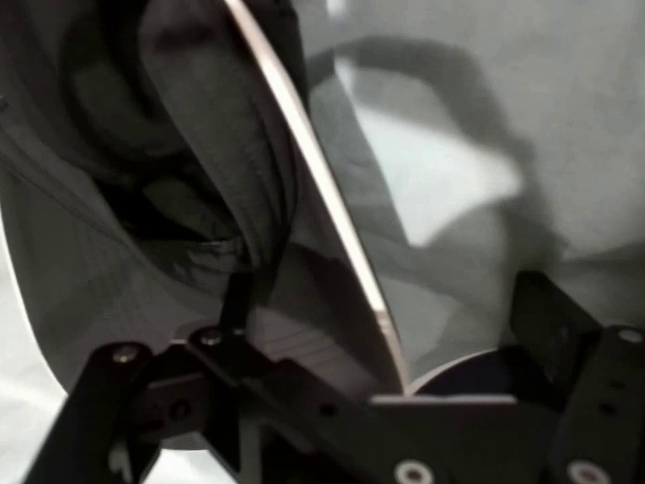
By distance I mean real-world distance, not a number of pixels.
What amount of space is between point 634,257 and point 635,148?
0.030 meters

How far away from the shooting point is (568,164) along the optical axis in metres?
0.144

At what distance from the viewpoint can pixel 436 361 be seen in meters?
0.168

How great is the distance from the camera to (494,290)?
158mm

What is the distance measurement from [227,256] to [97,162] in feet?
0.179

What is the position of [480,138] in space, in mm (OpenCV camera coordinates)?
(47, -31, 150)

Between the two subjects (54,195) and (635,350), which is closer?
(635,350)

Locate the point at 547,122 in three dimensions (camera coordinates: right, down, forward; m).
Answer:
(0.064, -0.034, 0.144)

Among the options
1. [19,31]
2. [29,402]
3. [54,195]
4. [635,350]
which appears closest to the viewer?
[635,350]

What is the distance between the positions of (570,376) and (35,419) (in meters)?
0.232

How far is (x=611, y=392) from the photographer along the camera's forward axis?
93 mm

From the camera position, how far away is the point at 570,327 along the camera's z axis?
0.436 feet

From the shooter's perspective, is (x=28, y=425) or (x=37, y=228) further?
(x=28, y=425)

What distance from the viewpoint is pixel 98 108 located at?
0.482ft

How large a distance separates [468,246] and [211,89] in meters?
0.090

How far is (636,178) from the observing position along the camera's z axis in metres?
0.140

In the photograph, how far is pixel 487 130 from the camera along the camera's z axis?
14.9 centimetres
